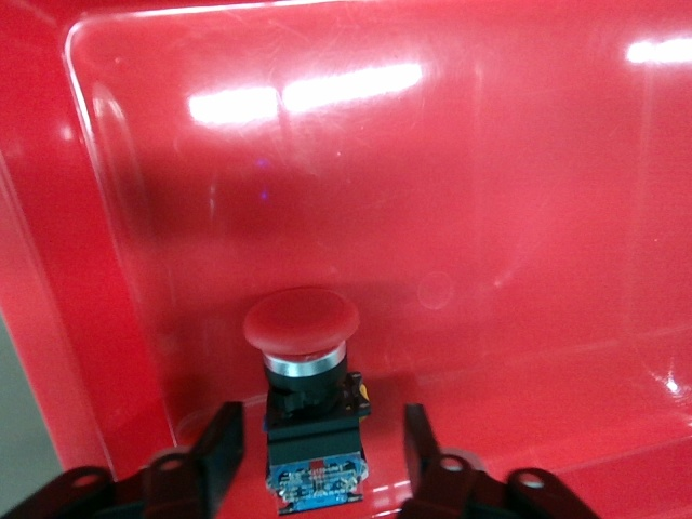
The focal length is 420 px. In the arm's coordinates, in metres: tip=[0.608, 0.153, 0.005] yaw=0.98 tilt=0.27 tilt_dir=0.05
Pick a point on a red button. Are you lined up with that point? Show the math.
Red button: pixel (314, 402)
Going straight down, the gripper lands at: (323, 422)
Gap right in the picture ~ -0.003 m
Gap up in the picture ~ 0.023 m
Picture right, in the arm's axes = (cos(yaw), sin(yaw)) = (cos(0.98), sin(0.98)) = (0.557, 0.830)
Picture up, in the arm's axes = (-sin(yaw), cos(yaw)) = (-0.830, 0.557)
Move = gap right * picture right + gap up * picture up = -0.003 * (0.557, 0.830) + 0.023 * (-0.830, 0.557) = (-0.021, 0.010) m
Goal = tip + move = (0.608, 0.153) + (-0.021, 0.010) = (0.587, 0.163) m
Distance to move = sqrt((-0.021)**2 + 0.010**2) = 0.023 m
Lined up (within 0.02 m)? 0.023 >= 0.02, so no
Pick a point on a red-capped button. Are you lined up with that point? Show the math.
Red-capped button: pixel (307, 369)
Going straight down, the gripper lands at: (323, 422)
Gap right in the picture ~ -0.006 m
Gap up in the picture ~ 0.037 m
Picture right, in the arm's axes = (cos(yaw), sin(yaw)) = (cos(0.98), sin(0.98)) = (0.557, 0.830)
Picture up, in the arm's axes = (-sin(yaw), cos(yaw)) = (-0.830, 0.557)
Move = gap right * picture right + gap up * picture up = -0.006 * (0.557, 0.830) + 0.037 * (-0.830, 0.557) = (-0.034, 0.016) m
Goal = tip + move = (0.608, 0.153) + (-0.034, 0.016) = (0.574, 0.169) m
Distance to move = sqrt((-0.034)**2 + 0.016**2) = 0.038 m
Lined up (within 0.02 m)? 0.038 >= 0.02, so no
